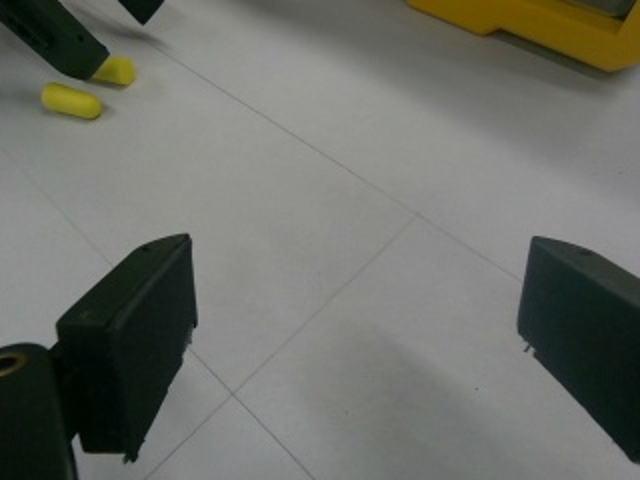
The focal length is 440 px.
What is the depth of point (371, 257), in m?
0.157
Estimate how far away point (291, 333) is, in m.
0.140
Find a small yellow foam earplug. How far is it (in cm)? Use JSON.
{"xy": [67, 101], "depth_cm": 19.3}
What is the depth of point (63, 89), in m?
0.193
